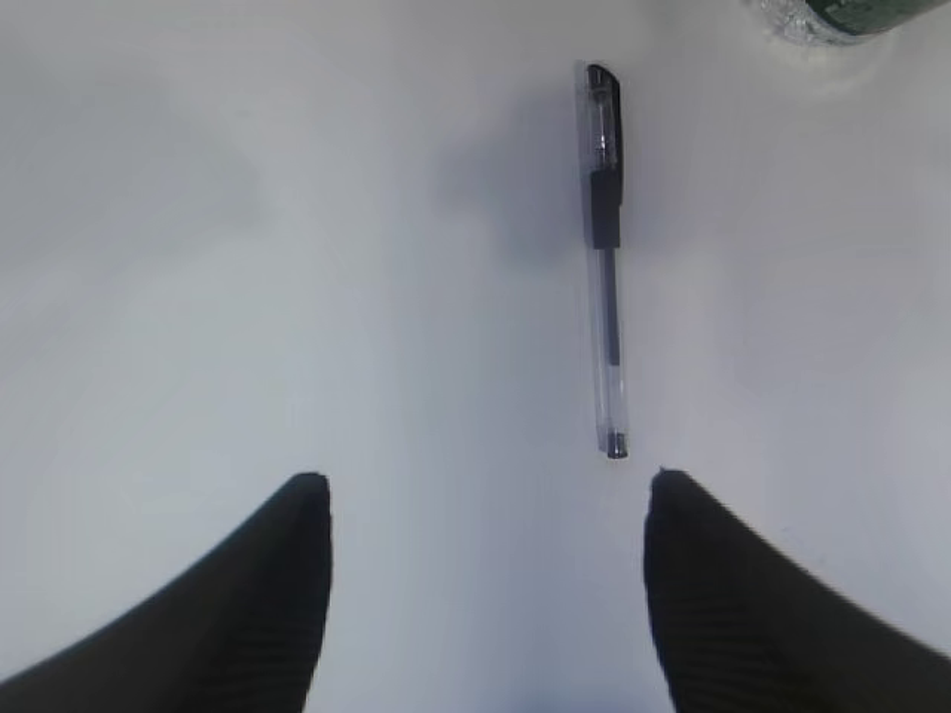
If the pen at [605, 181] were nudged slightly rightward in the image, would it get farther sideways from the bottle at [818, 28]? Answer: No.
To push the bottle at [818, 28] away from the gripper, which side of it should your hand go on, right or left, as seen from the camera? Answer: Left.
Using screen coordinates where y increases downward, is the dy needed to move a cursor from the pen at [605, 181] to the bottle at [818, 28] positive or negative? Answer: Negative.
